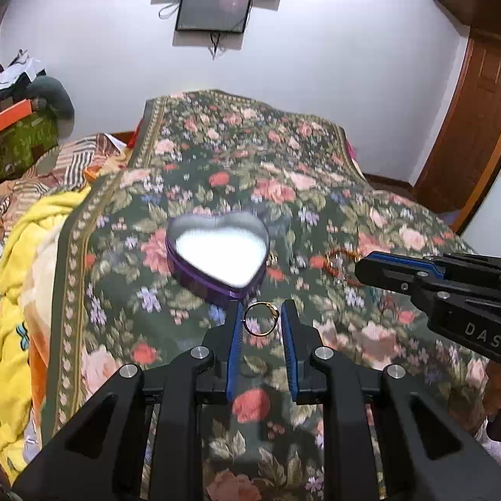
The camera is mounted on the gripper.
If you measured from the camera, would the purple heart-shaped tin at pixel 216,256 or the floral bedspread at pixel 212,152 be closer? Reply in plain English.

Comparing the purple heart-shaped tin at pixel 216,256 with the floral bedspread at pixel 212,152, the nearer to the camera is the purple heart-shaped tin.

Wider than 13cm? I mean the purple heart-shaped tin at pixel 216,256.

No

